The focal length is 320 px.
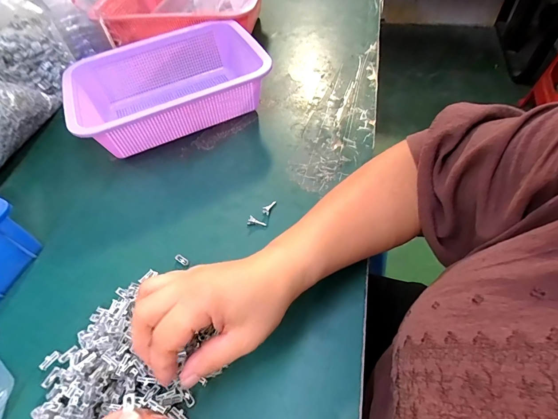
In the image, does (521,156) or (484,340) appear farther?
(521,156)

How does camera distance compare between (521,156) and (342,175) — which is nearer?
(521,156)

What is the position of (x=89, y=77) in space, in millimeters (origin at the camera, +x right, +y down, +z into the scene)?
(-278, -194, 472)

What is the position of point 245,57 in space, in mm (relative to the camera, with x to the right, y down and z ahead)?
(-49, -223, 473)

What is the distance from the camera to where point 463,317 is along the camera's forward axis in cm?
21.5

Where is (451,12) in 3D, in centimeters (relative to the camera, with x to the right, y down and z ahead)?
(109.7, -125.5, 204.9)

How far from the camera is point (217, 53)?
0.531 meters

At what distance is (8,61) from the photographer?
1.636ft

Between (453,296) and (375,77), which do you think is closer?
(453,296)

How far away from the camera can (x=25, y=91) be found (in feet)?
1.580

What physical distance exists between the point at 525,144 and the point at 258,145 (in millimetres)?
292

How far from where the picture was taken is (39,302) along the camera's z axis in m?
0.326

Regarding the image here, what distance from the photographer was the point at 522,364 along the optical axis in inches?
6.94

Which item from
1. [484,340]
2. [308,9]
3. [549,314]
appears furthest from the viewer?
[308,9]

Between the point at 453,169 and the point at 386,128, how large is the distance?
1356 millimetres

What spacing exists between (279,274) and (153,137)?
29.5cm

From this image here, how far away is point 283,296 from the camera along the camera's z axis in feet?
0.767

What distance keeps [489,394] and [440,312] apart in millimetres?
59

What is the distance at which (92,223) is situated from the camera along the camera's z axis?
38.0 cm

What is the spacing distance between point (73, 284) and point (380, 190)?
12.78 inches

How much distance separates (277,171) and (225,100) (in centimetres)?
12.4

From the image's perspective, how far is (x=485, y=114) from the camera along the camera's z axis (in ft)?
0.939

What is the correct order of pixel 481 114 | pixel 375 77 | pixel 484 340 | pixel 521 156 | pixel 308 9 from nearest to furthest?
pixel 484 340, pixel 521 156, pixel 481 114, pixel 375 77, pixel 308 9
